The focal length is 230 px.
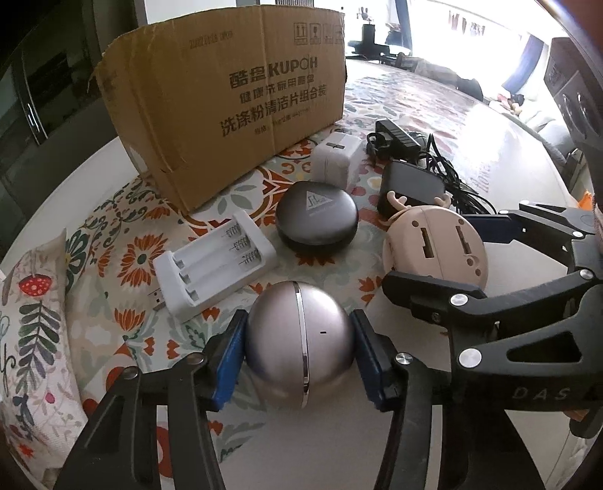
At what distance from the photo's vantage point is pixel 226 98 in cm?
12.9

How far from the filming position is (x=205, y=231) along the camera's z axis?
0.167 meters

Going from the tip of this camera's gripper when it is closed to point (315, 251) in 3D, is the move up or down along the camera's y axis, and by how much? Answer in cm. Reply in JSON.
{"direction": "up", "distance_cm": 3.8}

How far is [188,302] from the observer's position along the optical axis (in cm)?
12.0

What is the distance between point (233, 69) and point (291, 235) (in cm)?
12.4

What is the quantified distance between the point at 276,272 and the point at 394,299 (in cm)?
7.4

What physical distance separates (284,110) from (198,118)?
84 millimetres

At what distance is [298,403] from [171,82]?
0.604 ft

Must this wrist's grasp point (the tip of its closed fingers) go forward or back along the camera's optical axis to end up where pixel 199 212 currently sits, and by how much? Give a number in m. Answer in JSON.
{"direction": "forward", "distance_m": 0.047}

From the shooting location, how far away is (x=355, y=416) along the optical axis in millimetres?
96

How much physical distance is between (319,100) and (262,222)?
14.7 cm

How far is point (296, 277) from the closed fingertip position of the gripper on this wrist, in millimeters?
25

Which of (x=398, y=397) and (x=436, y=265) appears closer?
(x=398, y=397)

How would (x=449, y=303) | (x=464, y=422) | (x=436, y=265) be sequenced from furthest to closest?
(x=436, y=265) → (x=449, y=303) → (x=464, y=422)

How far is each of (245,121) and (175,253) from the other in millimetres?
112

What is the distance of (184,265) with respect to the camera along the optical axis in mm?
141

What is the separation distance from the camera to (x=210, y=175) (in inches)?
6.44

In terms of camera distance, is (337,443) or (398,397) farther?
(337,443)

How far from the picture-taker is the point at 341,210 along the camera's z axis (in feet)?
0.453

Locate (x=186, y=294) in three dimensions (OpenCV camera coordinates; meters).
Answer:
(-0.066, 0.022, 0.123)

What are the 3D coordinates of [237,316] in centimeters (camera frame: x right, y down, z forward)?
(-3.1, 3.0, 11.0)

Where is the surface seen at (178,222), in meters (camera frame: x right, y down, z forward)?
(-0.100, -0.028, 0.173)

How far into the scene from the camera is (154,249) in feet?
0.523

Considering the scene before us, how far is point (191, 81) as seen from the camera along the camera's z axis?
101mm

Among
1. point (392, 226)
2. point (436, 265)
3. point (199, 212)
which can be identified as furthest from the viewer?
point (199, 212)

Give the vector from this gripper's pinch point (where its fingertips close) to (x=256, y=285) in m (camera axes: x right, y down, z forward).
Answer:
(-0.026, -0.017, 0.010)

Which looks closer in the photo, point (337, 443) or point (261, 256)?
point (337, 443)
